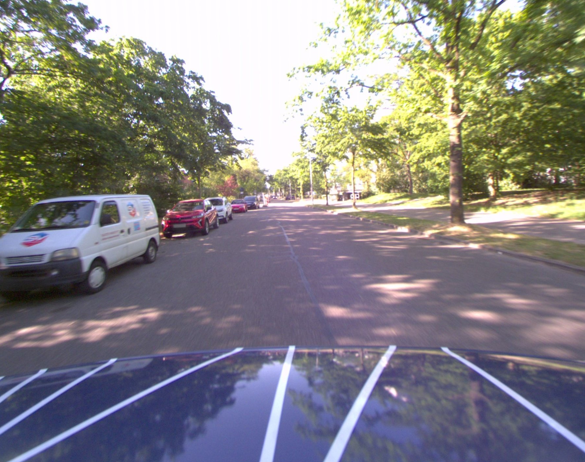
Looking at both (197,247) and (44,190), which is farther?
(197,247)

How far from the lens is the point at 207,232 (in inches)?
510

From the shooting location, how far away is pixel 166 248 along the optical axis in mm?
10742

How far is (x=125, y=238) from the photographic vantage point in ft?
20.9

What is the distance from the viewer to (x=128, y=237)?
21.5 ft

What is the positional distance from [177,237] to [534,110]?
18177 mm

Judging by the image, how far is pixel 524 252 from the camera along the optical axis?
7.31 meters

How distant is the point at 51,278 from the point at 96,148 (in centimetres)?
643

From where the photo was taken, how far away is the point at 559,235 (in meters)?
9.34

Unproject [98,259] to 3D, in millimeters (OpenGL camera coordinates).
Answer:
(-3495, -496, -5459)

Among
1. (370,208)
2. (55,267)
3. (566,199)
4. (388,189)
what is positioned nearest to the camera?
(55,267)

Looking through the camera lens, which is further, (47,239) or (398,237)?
(398,237)

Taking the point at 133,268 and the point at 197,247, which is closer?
the point at 133,268

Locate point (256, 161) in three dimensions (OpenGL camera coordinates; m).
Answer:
(-7.88, 14.92, -62.62)

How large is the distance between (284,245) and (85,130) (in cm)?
661

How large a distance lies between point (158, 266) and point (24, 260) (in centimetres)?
332

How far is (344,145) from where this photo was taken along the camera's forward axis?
65.7 ft

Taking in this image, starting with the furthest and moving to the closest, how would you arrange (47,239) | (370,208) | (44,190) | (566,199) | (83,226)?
(370,208) → (566,199) → (44,190) → (83,226) → (47,239)

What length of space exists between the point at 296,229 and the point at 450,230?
6574 millimetres

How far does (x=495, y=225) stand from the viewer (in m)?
12.1

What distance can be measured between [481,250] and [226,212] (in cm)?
1356

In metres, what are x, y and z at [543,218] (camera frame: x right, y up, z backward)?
(10.60, 0.59, -12.60)

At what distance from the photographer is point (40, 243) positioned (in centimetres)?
493
